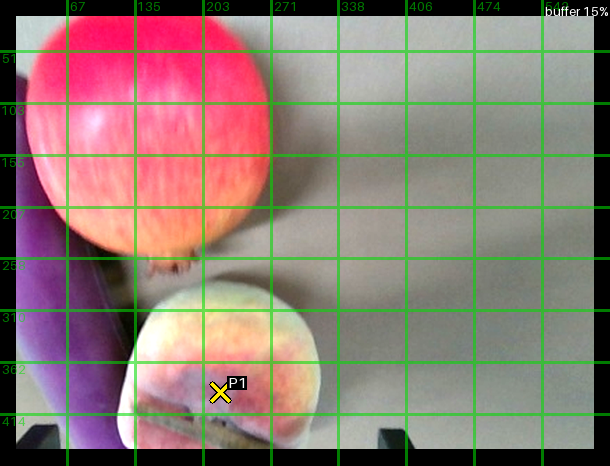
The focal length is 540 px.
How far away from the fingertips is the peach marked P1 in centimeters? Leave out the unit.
1.5

